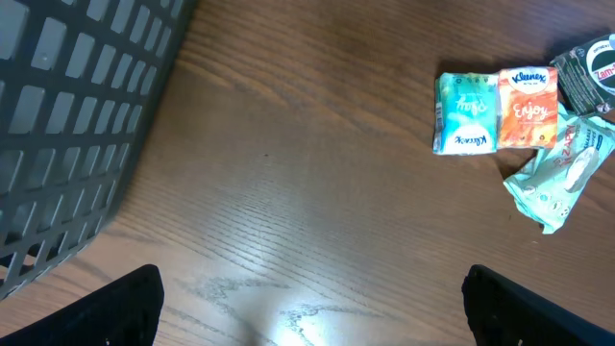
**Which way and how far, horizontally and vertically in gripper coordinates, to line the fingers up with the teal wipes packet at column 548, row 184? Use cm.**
21.8 centimetres to the right; 6.1 centimetres down.

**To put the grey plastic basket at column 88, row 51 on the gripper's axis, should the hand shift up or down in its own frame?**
Up.

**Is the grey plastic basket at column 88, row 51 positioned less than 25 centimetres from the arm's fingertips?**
Yes.

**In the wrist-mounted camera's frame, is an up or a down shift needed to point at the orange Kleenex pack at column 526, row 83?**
Up.

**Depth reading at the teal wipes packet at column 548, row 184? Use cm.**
Around 28.3 centimetres.

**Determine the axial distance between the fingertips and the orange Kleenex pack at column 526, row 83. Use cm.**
Around 21.8 centimetres.

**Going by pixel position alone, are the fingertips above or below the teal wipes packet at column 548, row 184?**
Below.

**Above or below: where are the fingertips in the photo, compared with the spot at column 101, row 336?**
Above.

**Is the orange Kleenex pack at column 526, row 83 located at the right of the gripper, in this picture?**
Yes.

